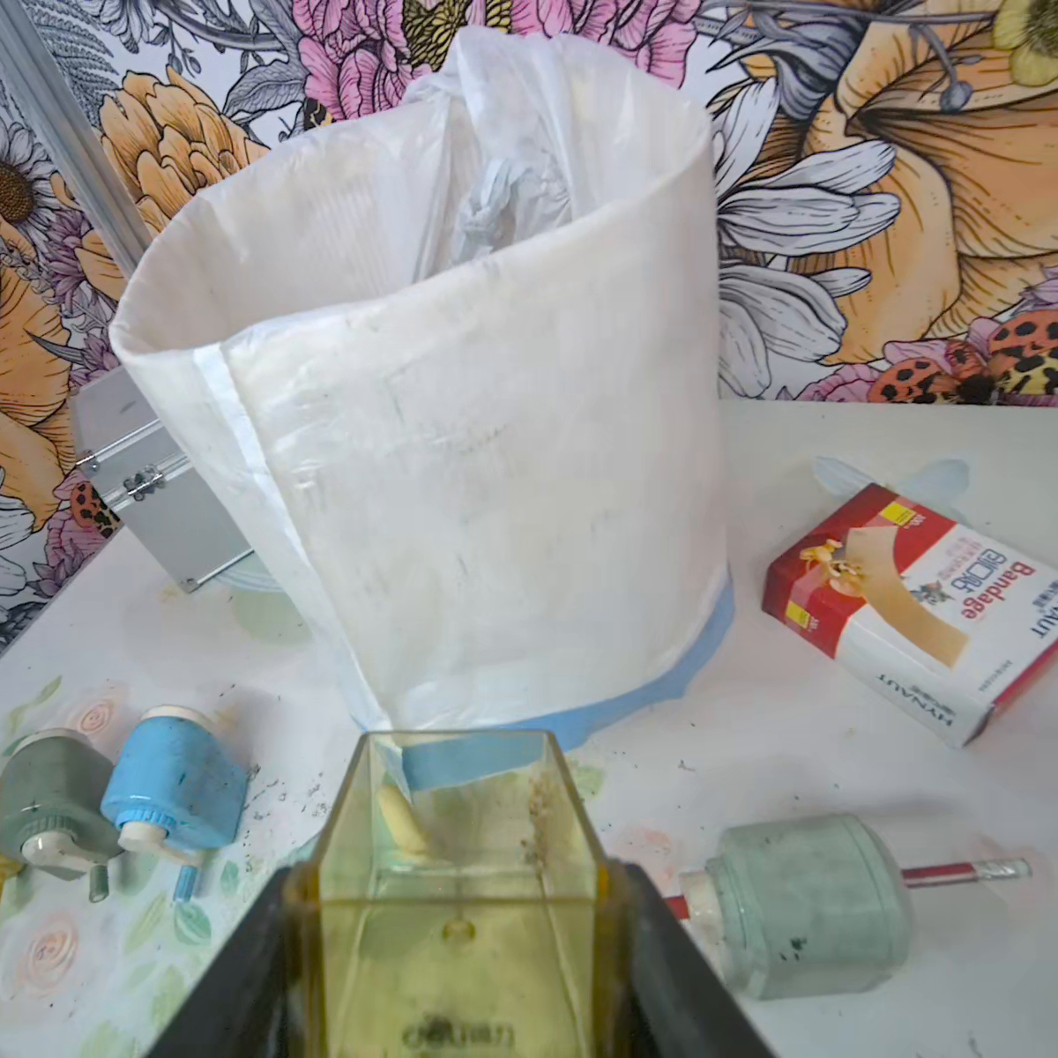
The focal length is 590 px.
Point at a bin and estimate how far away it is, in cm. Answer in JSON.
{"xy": [495, 503], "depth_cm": 21.6}
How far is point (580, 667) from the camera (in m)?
0.26
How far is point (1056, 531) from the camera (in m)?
0.40
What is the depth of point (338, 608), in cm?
23.3
